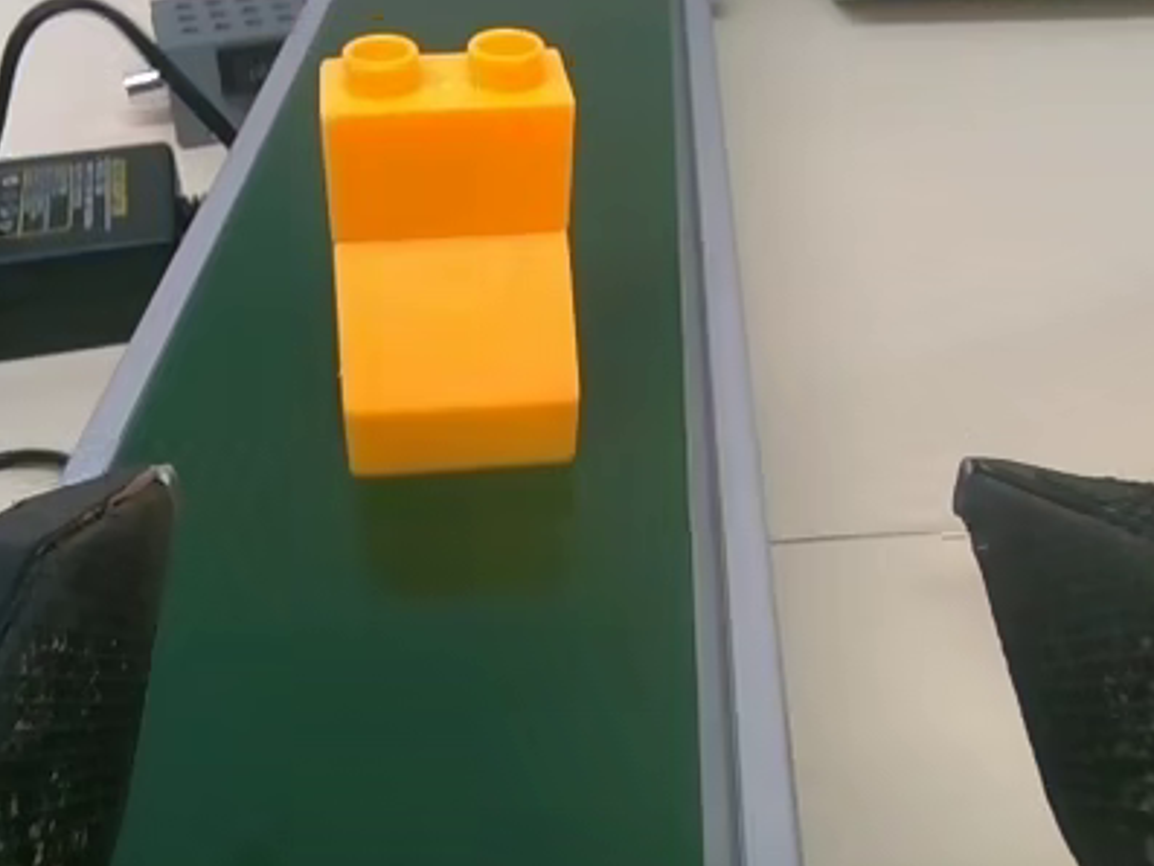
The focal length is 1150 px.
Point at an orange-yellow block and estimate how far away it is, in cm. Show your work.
Location: (460, 355)
Opposite edges: (340, 361), (575, 344)
Span in the image = √((575 − 340)² + (361 − 344)²) = 236 px
Real span ≈ 3.1 cm
Distance = focal length × real span / span in the image = 1150 × 3.1 / 236 = 15.1 cm
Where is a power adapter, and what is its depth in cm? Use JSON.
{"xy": [47, 262], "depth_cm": 28.4}
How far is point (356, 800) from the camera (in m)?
0.12
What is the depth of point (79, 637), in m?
0.08
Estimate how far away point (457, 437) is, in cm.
15.6
